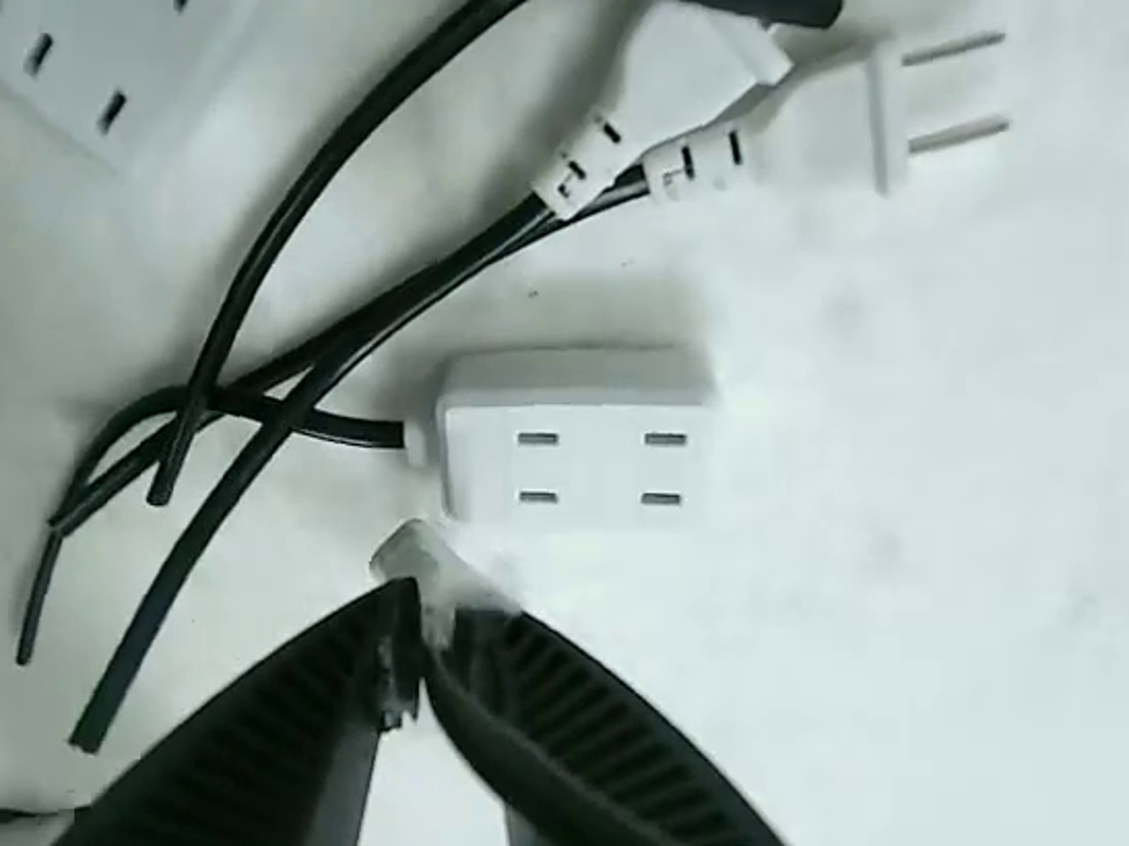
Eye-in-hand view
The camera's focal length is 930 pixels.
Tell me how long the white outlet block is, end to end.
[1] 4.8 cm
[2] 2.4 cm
[1] 4.8 cm

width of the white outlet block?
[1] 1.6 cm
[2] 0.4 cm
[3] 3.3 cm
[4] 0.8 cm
[3] 3.3 cm

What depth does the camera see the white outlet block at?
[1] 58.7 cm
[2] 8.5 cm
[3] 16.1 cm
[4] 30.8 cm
[3] 16.1 cm

